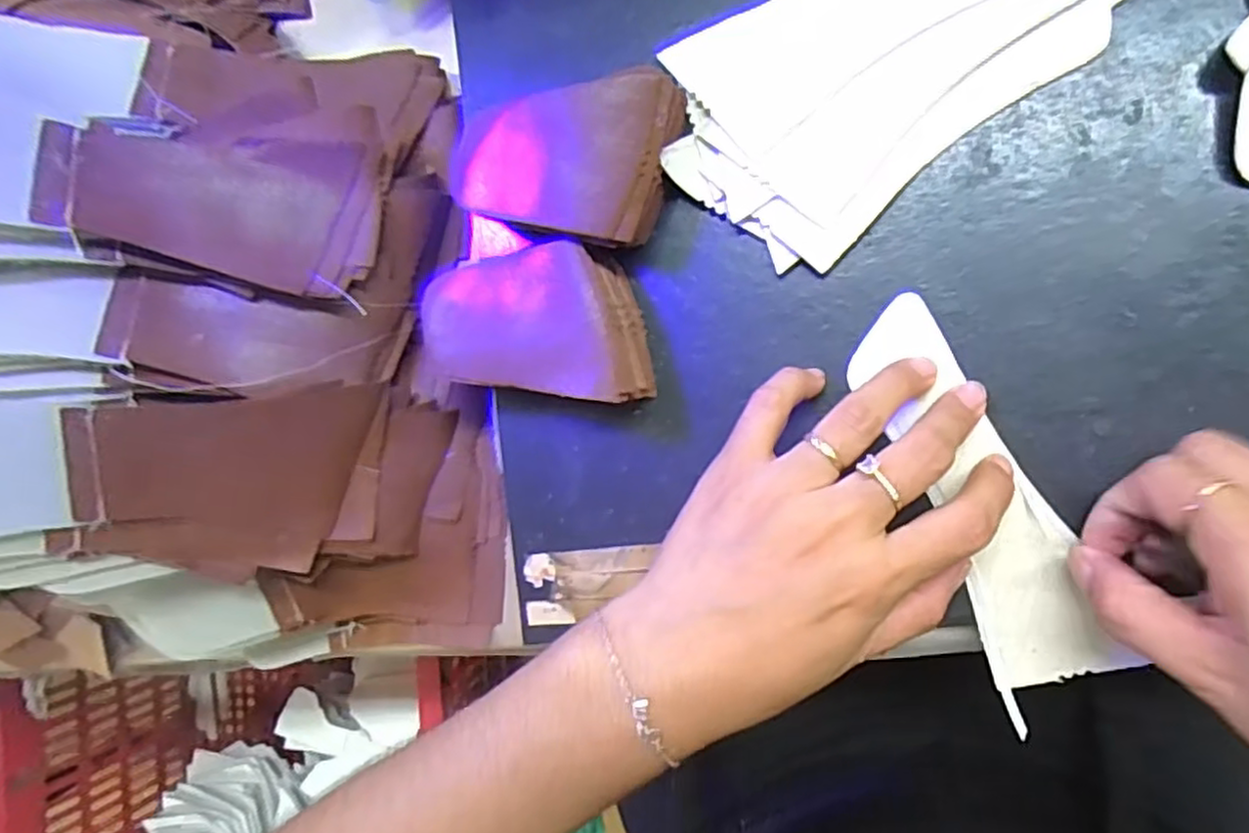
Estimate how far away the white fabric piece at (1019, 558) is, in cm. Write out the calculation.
Opposite edges: (887, 304), (1099, 674)
Physical span ≈ 15.7 cm
Apparent span = sqrt((1099 - 887)^2 + (674 - 304)^2) = 426 px
Focal length ≈ 700 px
Distance from the camera = focal length * physical span / apparent span = 700 * 15.7 / 426 = 25.8 cm
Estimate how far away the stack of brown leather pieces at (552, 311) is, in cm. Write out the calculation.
Opposite edges: (419, 324), (644, 324)
Physical span ≈ 9.0 cm
Apparent span = 644 - 419 = 225 px
Distance from the camera = focal length * physical span / apparent span = 700 * 9.0 / 225 = 28.0 cm
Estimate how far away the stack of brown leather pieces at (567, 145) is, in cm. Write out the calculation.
Opposite edges: (461, 134), (680, 134)
Physical span ≈ 8.6 cm
Apparent span = 680 - 461 = 219 px
Distance from the camera = focal length * physical span / apparent span = 700 * 8.6 / 219 = 27.5 cm
